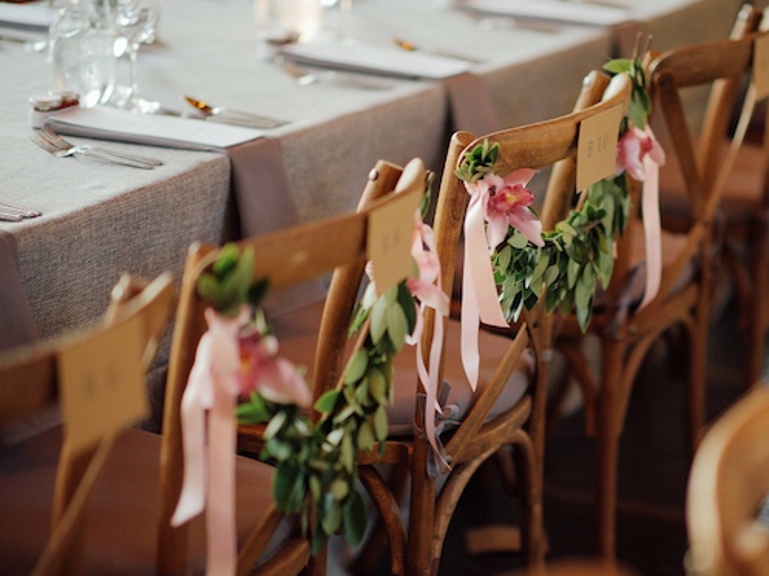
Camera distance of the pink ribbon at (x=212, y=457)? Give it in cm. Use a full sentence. Relative to the camera, the pink ribbon at (x=212, y=457) sits at a depth of 203.7 centimetres.
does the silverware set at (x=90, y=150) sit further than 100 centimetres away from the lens Yep
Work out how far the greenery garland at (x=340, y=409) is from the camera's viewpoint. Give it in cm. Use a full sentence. From where the picture was taken, the greenery garland at (x=340, y=409) is about 225.0 centimetres away.
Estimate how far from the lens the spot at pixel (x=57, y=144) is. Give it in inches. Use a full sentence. Looking through the camera, the spot at pixel (x=57, y=144) is about 102.0 inches away.
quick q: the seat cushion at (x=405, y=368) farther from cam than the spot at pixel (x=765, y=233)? Nope
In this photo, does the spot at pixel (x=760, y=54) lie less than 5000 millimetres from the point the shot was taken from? Yep
